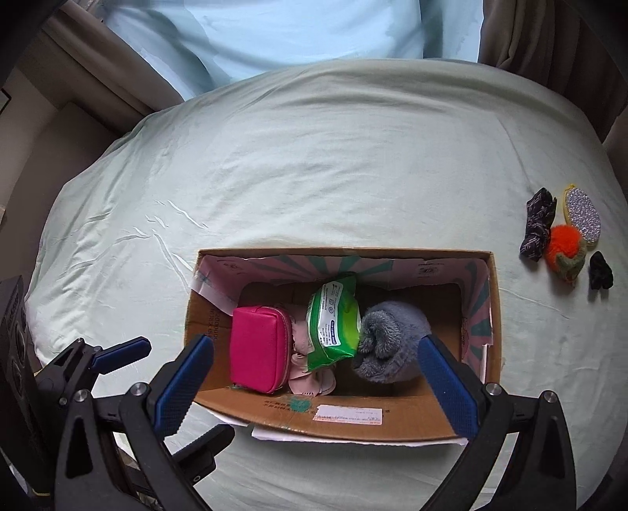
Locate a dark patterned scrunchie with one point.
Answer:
(536, 224)

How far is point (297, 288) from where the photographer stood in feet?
1.007

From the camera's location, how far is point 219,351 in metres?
0.274

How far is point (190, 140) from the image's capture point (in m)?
0.510

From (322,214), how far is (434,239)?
156 millimetres

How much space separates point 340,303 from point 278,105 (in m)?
0.437

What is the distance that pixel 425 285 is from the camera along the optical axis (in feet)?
0.853

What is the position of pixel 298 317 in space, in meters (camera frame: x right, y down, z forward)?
(-0.019, 0.061, 0.286)

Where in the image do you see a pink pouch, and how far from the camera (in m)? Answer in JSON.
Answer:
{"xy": [259, 350], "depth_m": 0.254}

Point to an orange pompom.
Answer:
[565, 248]

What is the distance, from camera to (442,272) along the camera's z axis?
0.218 m

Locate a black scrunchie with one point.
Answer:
(601, 269)

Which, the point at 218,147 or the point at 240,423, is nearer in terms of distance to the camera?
the point at 240,423

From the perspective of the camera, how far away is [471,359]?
192mm

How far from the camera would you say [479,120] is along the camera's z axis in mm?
302

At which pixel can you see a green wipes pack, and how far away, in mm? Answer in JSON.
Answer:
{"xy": [334, 322], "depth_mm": 238}

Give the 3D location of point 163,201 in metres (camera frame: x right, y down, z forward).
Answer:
(-0.343, -0.150, 0.461)

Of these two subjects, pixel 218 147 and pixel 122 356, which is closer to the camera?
pixel 122 356

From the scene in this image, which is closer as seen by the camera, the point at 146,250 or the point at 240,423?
the point at 240,423

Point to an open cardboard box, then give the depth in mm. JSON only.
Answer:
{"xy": [393, 427], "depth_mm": 171}

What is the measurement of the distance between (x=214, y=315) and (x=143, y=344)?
4.78 inches

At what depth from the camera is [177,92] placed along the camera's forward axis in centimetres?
71.8

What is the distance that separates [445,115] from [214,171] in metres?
0.457
